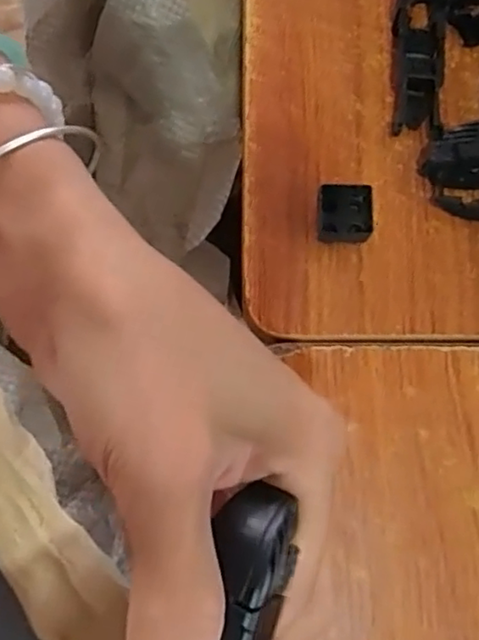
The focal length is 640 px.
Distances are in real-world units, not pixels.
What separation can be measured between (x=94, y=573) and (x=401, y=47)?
248 mm

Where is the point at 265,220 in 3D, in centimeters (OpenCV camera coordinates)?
(1.1, -4.1, 25.4)

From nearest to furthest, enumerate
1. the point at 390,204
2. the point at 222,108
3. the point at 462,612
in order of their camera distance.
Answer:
the point at 462,612 < the point at 390,204 < the point at 222,108

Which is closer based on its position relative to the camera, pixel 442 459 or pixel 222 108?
pixel 442 459

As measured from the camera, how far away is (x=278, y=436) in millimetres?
153

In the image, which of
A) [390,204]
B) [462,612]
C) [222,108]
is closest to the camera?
[462,612]

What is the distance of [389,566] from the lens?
0.761 ft

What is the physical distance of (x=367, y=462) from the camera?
0.776 ft

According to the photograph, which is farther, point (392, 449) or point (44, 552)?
point (44, 552)

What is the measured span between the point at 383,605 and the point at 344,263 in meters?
0.122

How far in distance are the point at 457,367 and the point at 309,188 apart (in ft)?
0.291

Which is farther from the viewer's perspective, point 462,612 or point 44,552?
point 44,552

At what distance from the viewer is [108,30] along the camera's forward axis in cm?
34.3

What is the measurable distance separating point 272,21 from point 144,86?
11.7 cm

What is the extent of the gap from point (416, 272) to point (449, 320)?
0.072 feet

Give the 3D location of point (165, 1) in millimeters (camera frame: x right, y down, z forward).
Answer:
(-38, -166, 321)

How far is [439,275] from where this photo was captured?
249mm

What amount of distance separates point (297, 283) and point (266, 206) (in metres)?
0.034

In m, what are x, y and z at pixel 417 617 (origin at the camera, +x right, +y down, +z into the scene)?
(0.061, 0.100, 0.230)

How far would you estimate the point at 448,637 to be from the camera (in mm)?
229

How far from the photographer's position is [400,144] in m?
0.257

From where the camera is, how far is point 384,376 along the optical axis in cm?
24.1

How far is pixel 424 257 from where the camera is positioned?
251mm
